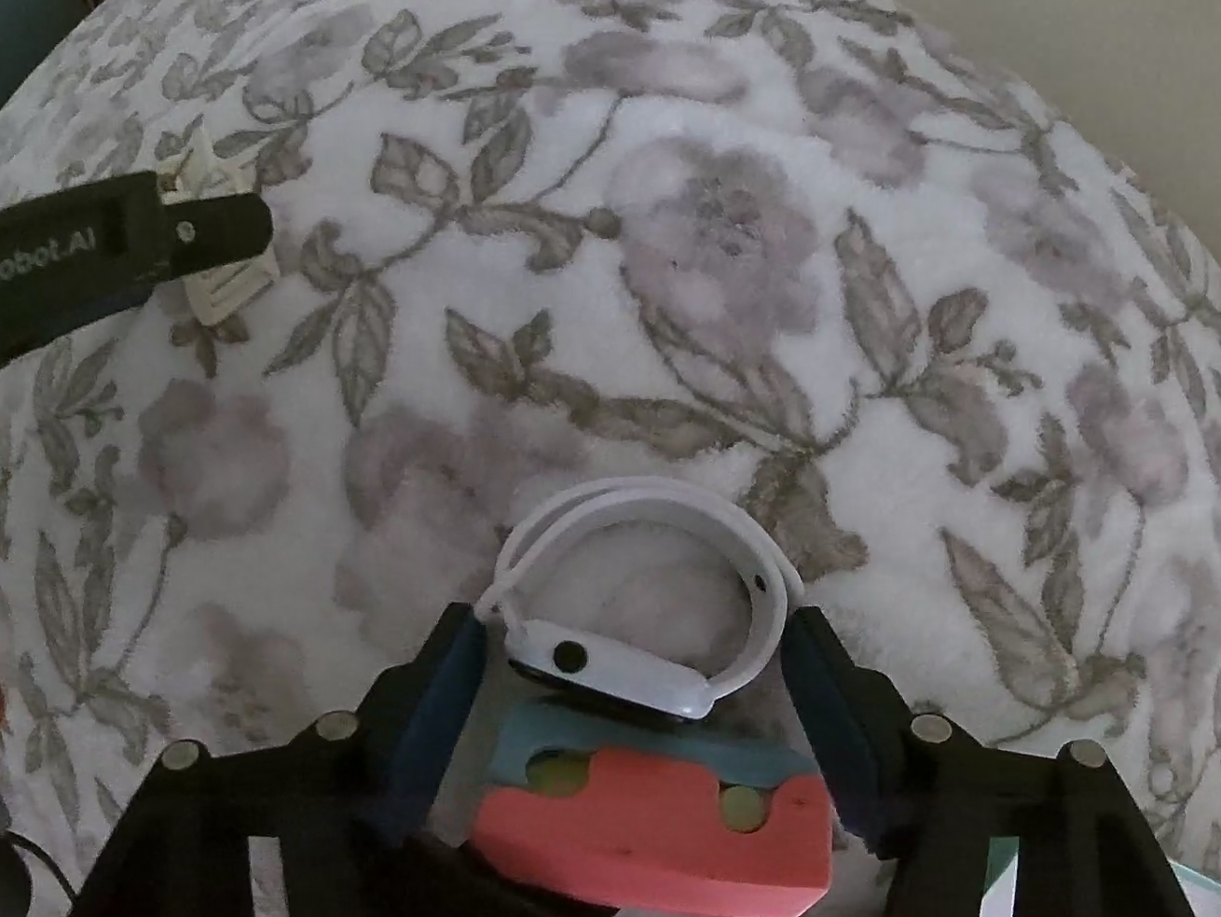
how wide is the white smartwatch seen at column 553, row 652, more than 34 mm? yes
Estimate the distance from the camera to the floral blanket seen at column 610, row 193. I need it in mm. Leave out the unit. 154
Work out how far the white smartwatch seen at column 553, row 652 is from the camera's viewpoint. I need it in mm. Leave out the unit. 100
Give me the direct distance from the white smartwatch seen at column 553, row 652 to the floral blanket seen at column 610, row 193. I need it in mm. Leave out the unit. 124
